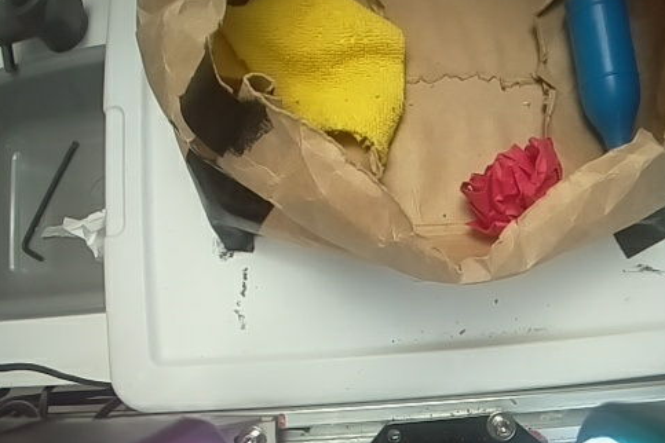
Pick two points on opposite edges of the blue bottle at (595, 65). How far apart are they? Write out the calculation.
Physical span: about 3.1 cm
Opposite edges: (575, 69), (634, 59)
Span in the image = sqrt((634 - 575)^2 + (69 - 59)^2) = 60 px
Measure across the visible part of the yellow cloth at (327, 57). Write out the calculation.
Physical span: about 10.4 cm
Opposite edges: (241, 5), (402, 102)
Span in the image = sqrt((402 - 241)^2 + (102 - 5)^2) = 188 px
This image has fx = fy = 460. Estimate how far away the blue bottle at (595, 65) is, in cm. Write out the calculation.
Distance from the camera = focal length * physical span / span in the image = 460 * 3.1 / 60 = 23.8 cm
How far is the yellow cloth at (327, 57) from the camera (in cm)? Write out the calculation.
Distance from the camera = focal length * physical span / span in the image = 460 * 10.4 / 188 = 25.4 cm
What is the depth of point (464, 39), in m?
0.265
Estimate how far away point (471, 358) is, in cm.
25.1
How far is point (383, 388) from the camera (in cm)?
25.2
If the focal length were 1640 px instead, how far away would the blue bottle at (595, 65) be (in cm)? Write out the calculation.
Distance from the camera = focal length * physical span / span in the image = 1640 * 3.1 / 60 = 84.7 cm
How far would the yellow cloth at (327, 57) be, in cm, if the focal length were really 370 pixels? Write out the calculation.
Distance from the camera = focal length * physical span / span in the image = 370 * 10.4 / 188 = 20.5 cm
